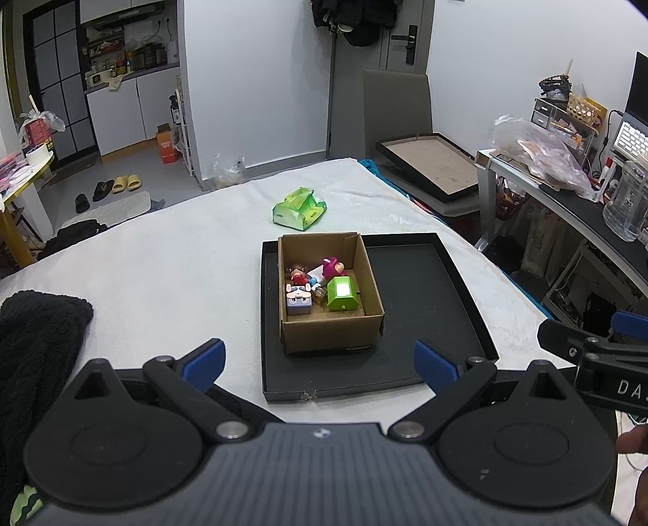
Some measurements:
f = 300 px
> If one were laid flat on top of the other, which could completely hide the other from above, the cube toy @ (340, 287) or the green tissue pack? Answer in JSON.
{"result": "the green tissue pack"}
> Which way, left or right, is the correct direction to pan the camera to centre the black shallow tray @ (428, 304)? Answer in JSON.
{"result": "right"}
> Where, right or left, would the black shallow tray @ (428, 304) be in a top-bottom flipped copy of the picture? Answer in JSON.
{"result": "right"}
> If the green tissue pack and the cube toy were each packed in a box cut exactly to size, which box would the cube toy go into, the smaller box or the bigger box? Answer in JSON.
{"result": "the smaller box"}
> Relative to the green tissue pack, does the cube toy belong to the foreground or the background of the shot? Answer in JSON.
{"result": "the foreground"}
